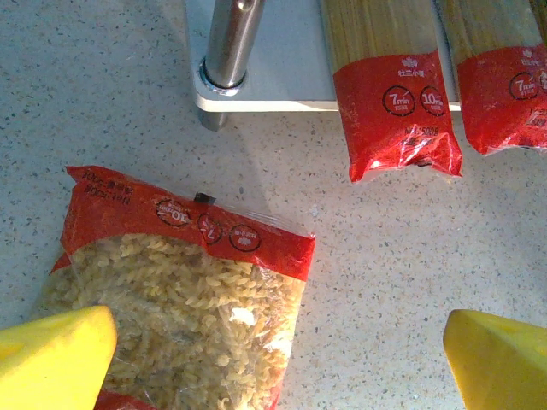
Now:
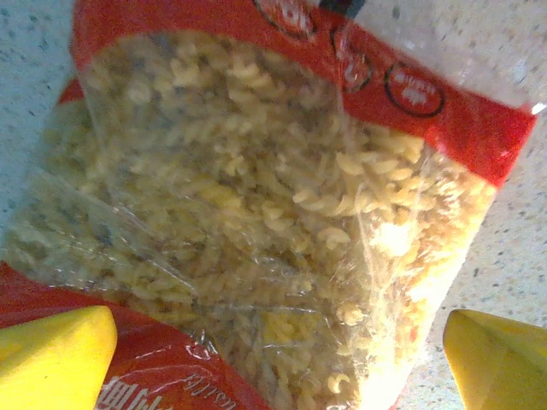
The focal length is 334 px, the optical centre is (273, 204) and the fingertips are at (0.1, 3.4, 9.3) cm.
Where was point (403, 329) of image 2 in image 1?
[263, 368]
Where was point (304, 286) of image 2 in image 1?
[198, 349]
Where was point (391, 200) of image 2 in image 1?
[239, 295]
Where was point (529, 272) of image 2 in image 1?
[348, 324]
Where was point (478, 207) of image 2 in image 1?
[294, 291]
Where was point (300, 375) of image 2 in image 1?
[202, 404]
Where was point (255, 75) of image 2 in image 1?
[162, 245]
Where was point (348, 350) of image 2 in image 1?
[226, 382]
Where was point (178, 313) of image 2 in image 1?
[126, 385]
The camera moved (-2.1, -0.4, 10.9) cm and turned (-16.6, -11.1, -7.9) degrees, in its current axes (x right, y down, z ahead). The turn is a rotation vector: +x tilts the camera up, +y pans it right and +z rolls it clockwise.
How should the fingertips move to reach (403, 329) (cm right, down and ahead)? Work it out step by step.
Match in image 1: (263, 368)
Lens distortion: small
Without the rotation = (263, 368) rotated by (16.6, 11.1, 7.9) degrees = (312, 263)
Shift in x = 312 - 403 = -91 px
Pixels from centre = 312 - 273 = 39 px
Depth = (focal length * move right - pixels from centre * move ahead) / shift = (334 * (-2.1) - 39 * 10.9) / (-91) = (-701.4 - 425.1) / (-91) = -1126.5 / (-91) = 12.4 cm
Right of the camera = (x - centre x) * depth / focal length = (403 - 273) * 12.4 / 334 = 4.8 cm
Down from the camera = (y - centre y) * depth / focal length = (329 - 204) * 12.4 / 334 = 4.6 cm
From the fingertips = (right, down, depth) - fingertips = (4.8, 4.6, 12.4) - (0.1, 3.4, 9.3) = (4.7, 1.2, 3.1) cm
Between the fingers? no
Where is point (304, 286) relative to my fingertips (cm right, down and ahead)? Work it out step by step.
Match in image 1: (198, 349)
Lens distortion: small
Without the rotation = (198, 349) rotated by (16.6, 11.1, 7.9) degrees = (256, 236)
Shift in y = 236 - 286 = -50 px
Pixels from centre = 236 - 204 = 32 px
Depth = (focal length * move down - pixels from centre * move ahead) / shift = (334 * (-0.4) - 32 * 10.9) / (-50) = (-133.6 - 348.8) / (-50) = -482.4 / (-50) = 9.6 cm
Right of the camera = (x - centre x) * depth / focal length = (304 - 273) * 9.6 / 334 = 0.9 cm
Down from the camera = (y - centre y) * depth / focal length = (286 - 204) * 9.6 / 334 = 2.4 cm
From the fingertips = (right, down, depth) - fingertips = (0.9, 2.4, 9.6) - (0.1, 3.4, 9.3) = (0.8, -1.0, 0.3) cm
Between the fingers? maybe
